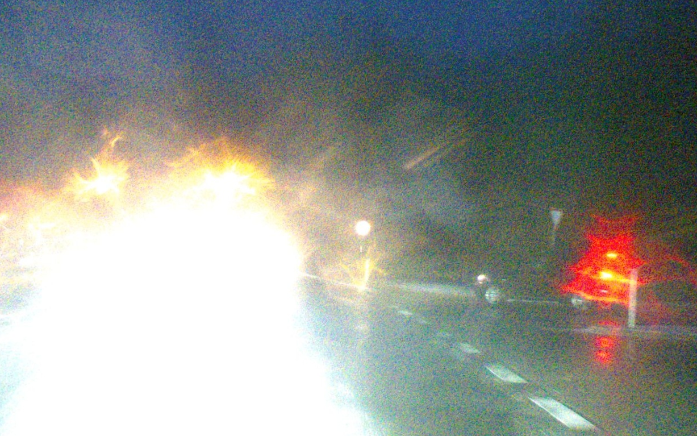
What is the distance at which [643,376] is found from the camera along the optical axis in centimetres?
1190

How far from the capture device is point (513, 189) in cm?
3122

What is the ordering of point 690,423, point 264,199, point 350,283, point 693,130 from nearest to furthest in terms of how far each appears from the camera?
1. point 690,423
2. point 693,130
3. point 350,283
4. point 264,199

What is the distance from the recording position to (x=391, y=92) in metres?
51.4

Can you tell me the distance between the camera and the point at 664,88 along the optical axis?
39.8m

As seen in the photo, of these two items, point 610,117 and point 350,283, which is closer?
point 610,117

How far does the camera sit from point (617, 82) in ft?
119

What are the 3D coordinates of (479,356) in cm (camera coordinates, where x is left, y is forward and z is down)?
(-197, 1371, 199)

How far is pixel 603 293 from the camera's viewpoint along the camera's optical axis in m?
25.0

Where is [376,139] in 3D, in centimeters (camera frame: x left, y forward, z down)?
(-140, 4473, -364)

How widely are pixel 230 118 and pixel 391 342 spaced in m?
20.0

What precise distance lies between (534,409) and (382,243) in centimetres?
3593

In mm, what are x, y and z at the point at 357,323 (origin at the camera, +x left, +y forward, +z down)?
(-414, 44755, 4929)

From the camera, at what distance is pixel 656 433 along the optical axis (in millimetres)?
7771

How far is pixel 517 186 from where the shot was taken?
3101 cm

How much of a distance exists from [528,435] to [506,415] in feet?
3.37

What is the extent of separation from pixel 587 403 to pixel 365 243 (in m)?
35.6

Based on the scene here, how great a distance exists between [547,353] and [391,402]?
5126 millimetres

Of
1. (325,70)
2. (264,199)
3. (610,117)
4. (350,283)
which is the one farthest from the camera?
(264,199)

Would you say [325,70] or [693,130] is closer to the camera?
[693,130]

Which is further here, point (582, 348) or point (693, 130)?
point (693, 130)

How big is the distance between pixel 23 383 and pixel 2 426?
2.92 metres

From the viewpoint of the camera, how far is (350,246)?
147 feet
